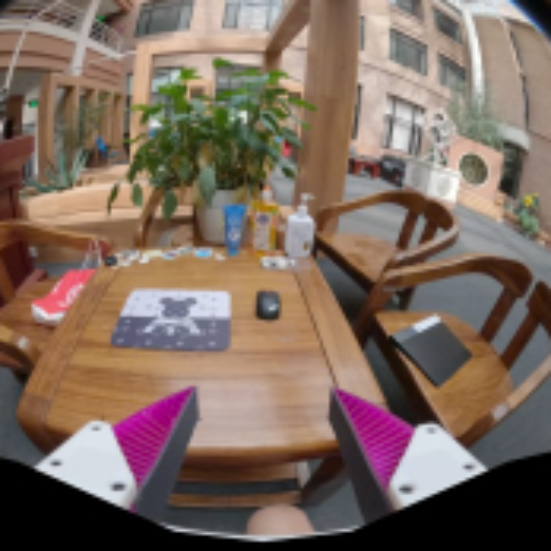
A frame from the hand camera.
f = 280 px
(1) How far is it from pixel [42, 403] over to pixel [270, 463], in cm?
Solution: 41.4 cm.
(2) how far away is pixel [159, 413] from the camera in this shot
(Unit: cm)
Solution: 11.7 cm.
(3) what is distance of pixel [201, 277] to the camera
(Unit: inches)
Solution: 29.1 in.
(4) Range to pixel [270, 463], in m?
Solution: 0.355 m.
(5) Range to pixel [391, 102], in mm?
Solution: 6270 mm.
